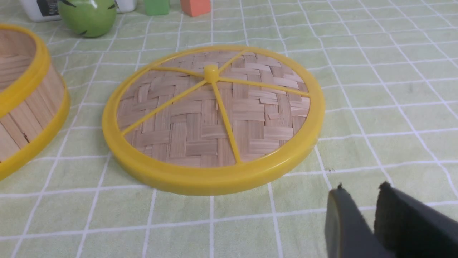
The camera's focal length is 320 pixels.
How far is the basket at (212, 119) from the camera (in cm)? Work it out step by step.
Real size ≈ 20.9 cm
Edges: (105, 138), (323, 102)
Size in the image = √((323 − 105)² + (138 − 102)²) = 221 px
Depth = focal length × real size / size in the image = 320 × 20.9 / 221 = 30.3 cm
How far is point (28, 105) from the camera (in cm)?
29.7
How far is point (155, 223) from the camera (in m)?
0.253
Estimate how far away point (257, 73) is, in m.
0.342
